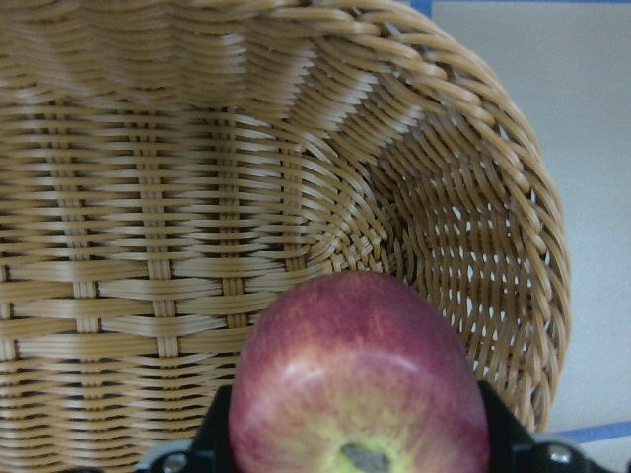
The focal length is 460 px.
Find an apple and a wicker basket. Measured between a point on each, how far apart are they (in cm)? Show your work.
Apple: pixel (356, 379), depth ≈ 13.4 cm
Wicker basket: pixel (209, 155), depth ≈ 19.5 cm
Gap across the image ≈ 9.6 cm
Depth gap = 19.5 - 13.4 = 6.1 cm
Distance = √(gap across the image² + depth gap²) = √(9.6² + 6.1²) = 11.4 cm
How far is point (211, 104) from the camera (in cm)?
19.2
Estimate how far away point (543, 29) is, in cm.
22.5
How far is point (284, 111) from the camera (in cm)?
19.4
